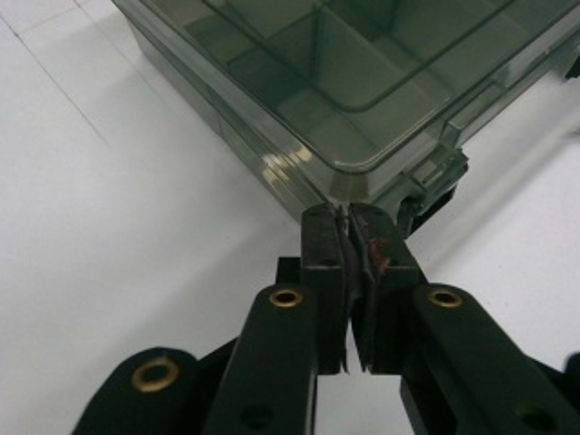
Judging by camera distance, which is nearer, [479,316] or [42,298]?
[479,316]

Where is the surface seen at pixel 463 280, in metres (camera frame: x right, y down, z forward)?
(0.065, 0.023, 0.144)

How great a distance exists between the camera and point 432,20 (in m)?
0.158

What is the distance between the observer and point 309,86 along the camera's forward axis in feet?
0.557

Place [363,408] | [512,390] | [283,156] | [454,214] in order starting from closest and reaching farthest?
[512,390] < [283,156] < [363,408] < [454,214]

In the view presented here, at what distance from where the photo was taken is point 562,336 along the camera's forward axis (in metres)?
0.138

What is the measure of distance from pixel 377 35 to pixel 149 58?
103mm

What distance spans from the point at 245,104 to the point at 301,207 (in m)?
0.035

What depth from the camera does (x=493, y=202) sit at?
156 millimetres

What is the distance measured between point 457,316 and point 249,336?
0.111 feet

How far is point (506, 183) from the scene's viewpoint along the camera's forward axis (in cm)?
15.9

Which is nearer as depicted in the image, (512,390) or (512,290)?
(512,390)

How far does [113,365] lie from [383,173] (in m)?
0.107

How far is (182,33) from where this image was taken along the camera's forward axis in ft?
0.408

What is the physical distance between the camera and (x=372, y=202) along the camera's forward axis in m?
0.106

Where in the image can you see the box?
[345,82]

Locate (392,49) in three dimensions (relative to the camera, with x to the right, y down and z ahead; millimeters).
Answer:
(46, -76, 176)

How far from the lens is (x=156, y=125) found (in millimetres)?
164
